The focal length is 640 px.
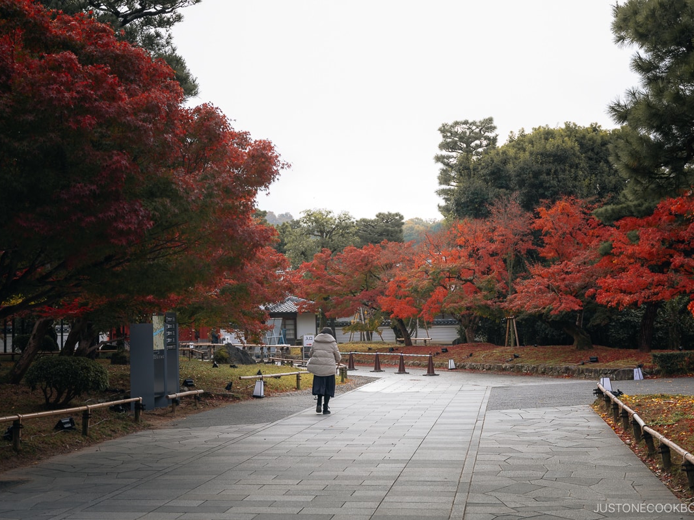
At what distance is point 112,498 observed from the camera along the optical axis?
21.1ft

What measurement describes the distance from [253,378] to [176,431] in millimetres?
6159

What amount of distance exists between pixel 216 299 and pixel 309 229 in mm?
31873

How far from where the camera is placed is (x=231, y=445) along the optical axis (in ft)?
30.4

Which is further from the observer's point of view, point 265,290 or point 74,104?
point 265,290

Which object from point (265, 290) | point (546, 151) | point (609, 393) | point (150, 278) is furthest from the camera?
point (546, 151)

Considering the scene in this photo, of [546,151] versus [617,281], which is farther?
[546,151]

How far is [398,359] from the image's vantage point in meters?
31.9

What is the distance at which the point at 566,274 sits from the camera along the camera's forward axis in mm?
22219

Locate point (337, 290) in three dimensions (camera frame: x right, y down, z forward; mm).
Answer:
(-499, 1561, 33111)

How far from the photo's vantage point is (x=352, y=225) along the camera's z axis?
156 ft

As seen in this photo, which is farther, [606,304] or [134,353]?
[606,304]

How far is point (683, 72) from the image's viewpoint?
878cm

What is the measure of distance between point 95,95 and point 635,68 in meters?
7.88

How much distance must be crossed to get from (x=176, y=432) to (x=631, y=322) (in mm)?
21981

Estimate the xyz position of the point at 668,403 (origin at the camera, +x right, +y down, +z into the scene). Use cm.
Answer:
(557, 249, 1099)

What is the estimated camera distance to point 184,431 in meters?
10.7

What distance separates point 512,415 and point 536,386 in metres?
6.49

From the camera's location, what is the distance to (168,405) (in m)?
13.3

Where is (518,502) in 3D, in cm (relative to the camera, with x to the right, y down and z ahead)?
(157, 222, 584)

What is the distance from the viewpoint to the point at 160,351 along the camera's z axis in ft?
42.9

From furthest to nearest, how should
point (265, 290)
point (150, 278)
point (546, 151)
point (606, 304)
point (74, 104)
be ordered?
1. point (546, 151)
2. point (606, 304)
3. point (265, 290)
4. point (150, 278)
5. point (74, 104)

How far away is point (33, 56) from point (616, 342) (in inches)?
1009
